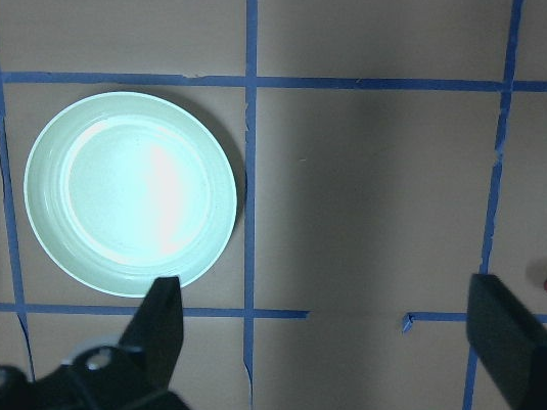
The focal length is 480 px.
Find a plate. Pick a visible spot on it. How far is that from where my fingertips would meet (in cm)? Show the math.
Where the fingertips would meet: at (323, 290), depth ≈ 15.9 cm
Plate: at (130, 186), depth ≈ 46.3 cm
Forward = object depth - fingertip depth = 46.3 - 15.9 = 30.4 cm
Right of the fingertips ≈ -16.6 cm
Down from the fingertips ≈ -2.7 cm
Distance = √(forward² + right² + down²) = √(30.4² + (-16.6)² + (-2.7)²) = 34.7 cm
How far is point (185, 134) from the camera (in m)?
0.446
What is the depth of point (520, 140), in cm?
45.5
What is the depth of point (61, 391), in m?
0.098
